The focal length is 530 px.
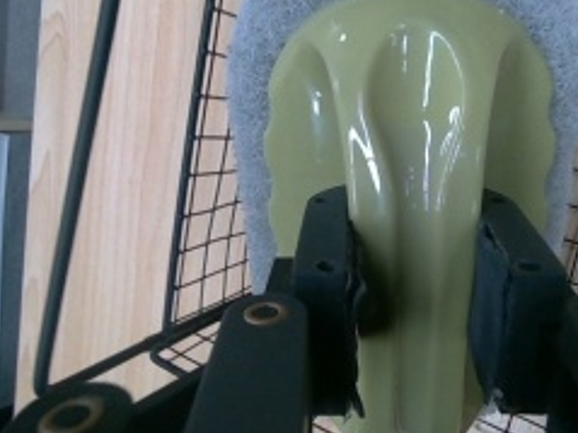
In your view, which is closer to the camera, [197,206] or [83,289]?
[197,206]

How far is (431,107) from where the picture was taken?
0.276 ft

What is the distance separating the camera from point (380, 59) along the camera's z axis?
0.280 feet

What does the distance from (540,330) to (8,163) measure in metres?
1.48

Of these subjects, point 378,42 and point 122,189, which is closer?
point 378,42

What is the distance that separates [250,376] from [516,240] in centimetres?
4.6

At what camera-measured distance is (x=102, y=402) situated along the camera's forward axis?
64 millimetres

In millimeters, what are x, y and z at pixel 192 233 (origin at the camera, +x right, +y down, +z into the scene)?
(-49, 9, 284)

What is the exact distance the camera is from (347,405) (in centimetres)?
8.2

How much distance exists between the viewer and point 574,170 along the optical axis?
177mm

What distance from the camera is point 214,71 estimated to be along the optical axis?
0.857 ft

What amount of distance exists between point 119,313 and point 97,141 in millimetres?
102

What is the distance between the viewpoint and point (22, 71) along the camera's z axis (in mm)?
1425

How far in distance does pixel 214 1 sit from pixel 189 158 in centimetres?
4.8

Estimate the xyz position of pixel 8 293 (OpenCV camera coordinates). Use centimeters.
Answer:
(-71.5, 19.8, 145.2)

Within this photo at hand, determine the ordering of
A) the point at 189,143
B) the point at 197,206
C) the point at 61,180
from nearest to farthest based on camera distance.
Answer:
the point at 189,143, the point at 197,206, the point at 61,180

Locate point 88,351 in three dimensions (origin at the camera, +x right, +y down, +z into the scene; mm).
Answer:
(-125, 85, 351)

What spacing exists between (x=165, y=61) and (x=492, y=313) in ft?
0.79

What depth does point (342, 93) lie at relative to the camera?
0.289ft

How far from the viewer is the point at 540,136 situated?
0.340 feet

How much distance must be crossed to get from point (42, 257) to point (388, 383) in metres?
0.32

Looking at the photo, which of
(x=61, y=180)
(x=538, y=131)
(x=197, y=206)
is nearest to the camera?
(x=538, y=131)

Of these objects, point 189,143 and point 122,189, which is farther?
point 122,189
